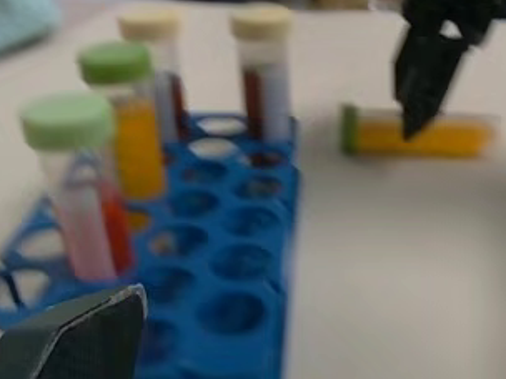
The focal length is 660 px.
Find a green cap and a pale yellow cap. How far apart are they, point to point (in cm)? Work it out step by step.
Green cap: at (60, 120), depth ≈ 24.0 cm
Pale yellow cap: at (253, 24), depth ≈ 35.6 cm
Offset across the image ≈ 9.7 cm
Depth offset = 35.6 - 24.0 = 11.6 cm
Straight-line distance = sqrt(offset across the image^2 + depth offset^2) = sqrt(9.7^2 + 11.6^2) = 15.1 cm
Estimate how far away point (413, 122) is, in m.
0.436
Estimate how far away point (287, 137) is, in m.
0.398
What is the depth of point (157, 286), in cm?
28.3
